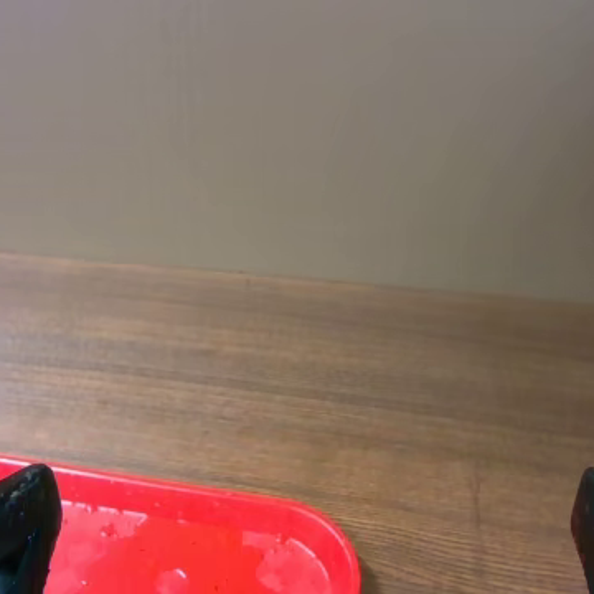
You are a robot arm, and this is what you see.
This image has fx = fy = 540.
Measured along the approach axis, the fingertips are short of the tray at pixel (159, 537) by 14 cm.
To center the tray on the tool axis, the gripper moves 9 cm left and 18 cm down.
